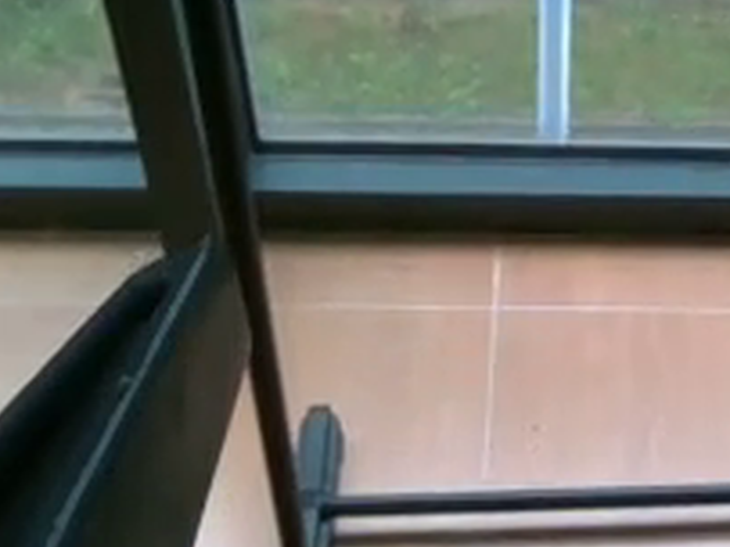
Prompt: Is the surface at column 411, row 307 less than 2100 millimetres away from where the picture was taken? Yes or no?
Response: yes

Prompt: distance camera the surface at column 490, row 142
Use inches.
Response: Approximately 58.9 inches.

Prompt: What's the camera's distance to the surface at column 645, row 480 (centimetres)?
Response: Somewhere near 111.5 centimetres.

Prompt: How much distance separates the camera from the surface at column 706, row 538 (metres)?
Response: The camera is 1.041 metres from the surface at column 706, row 538.

